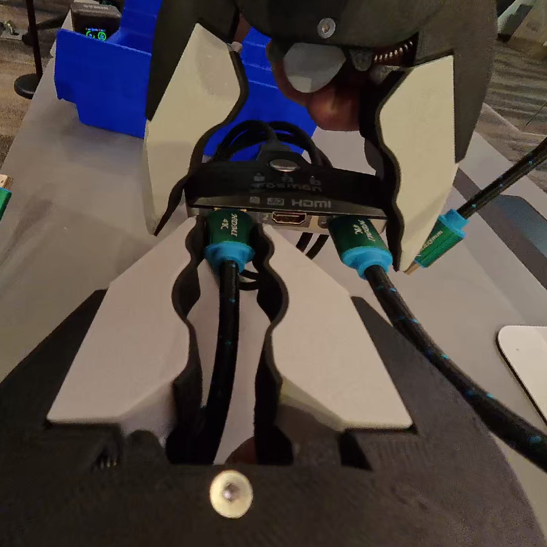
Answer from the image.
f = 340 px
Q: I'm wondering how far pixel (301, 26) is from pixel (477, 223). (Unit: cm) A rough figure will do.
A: Close to 45 centimeters.
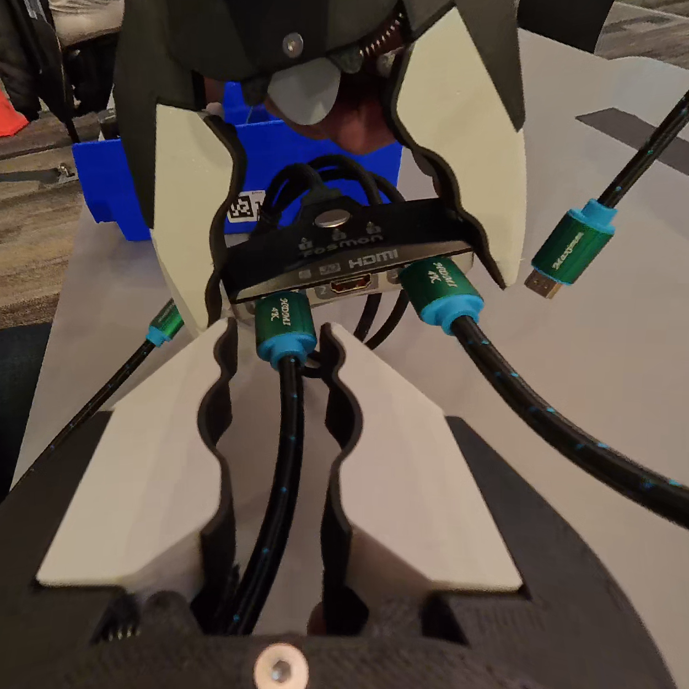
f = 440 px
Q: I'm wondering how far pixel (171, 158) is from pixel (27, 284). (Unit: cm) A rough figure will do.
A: Close to 184 centimeters.
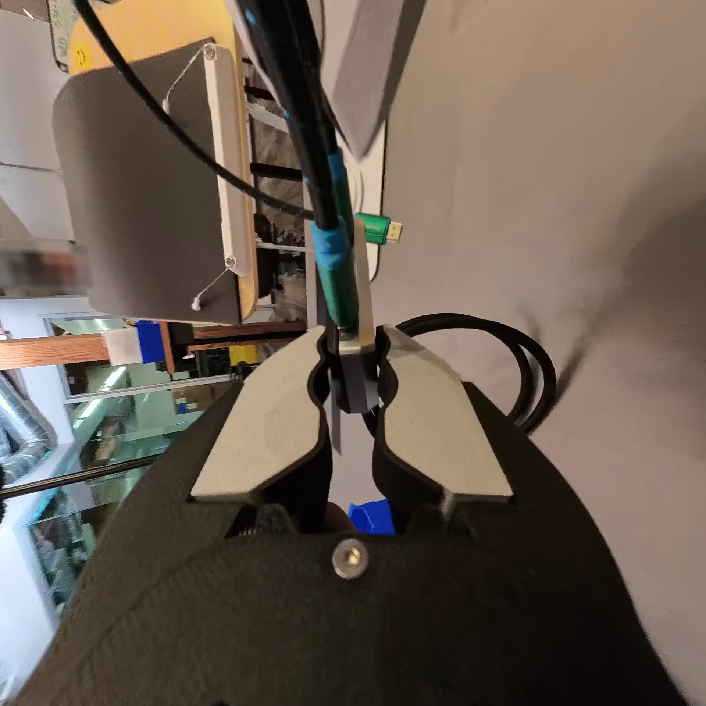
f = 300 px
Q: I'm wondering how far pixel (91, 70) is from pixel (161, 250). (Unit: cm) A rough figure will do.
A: Close to 21 centimeters.
